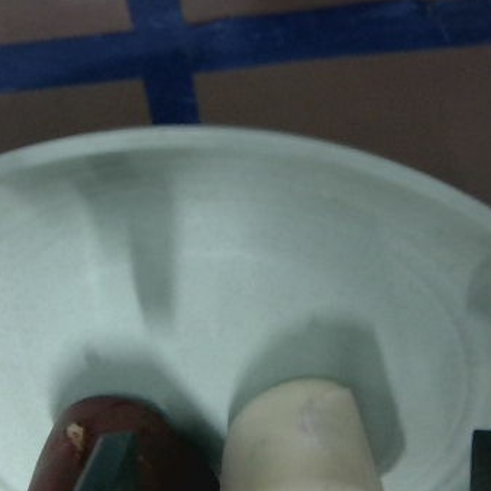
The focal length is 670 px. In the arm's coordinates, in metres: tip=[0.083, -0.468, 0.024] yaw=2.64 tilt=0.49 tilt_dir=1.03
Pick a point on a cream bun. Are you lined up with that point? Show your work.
Cream bun: pixel (297, 448)
Where the gripper would land: (300, 458)
Offset right in the image ≈ -0.001 m
Offset up in the image ≈ 0.005 m
Image right, in the arm's axes = (cos(yaw), sin(yaw)) = (cos(2.64), sin(2.64)) = (-0.877, 0.481)
Image up, in the arm's axes = (-sin(yaw), cos(yaw)) = (-0.481, -0.877)
Move = offset right * image right + offset up * image up = -0.001 * (-0.877, 0.481) + 0.005 * (-0.481, -0.877) = (-0.002, -0.005) m
New position = tip + move = (0.083, -0.468) + (-0.002, -0.005) = (0.081, -0.473) m
Length of the move = sqrt((-0.002)^2 + (-0.005)^2) = 0.005 m
Lined up (within 0.02 m)? 0.005 < 0.02, so yes
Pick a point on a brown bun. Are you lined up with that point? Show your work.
Brown bun: pixel (164, 475)
Where the gripper would land: (300, 458)
Offset right in the image ≈ -0.034 m
Offset up in the image ≈ -0.012 m
Image right, in the arm's axes = (cos(yaw), sin(yaw)) = (cos(2.64), sin(2.64)) = (-0.877, 0.481)
Image up, in the arm's axes = (-sin(yaw), cos(yaw)) = (-0.481, -0.877)
Move = offset right * image right + offset up * image up = -0.034 * (-0.877, 0.481) + (-0.012) * (-0.481, -0.877) = (0.036, -0.006) m
New position = tip + move = (0.083, -0.468) + (0.036, -0.006) = (0.119, -0.474) m
Length of the move = sqrt(0.036^2 + (-0.006)^2) = 0.036 m
Lined up (within 0.02 m)? 0.036 >= 0.02, so no
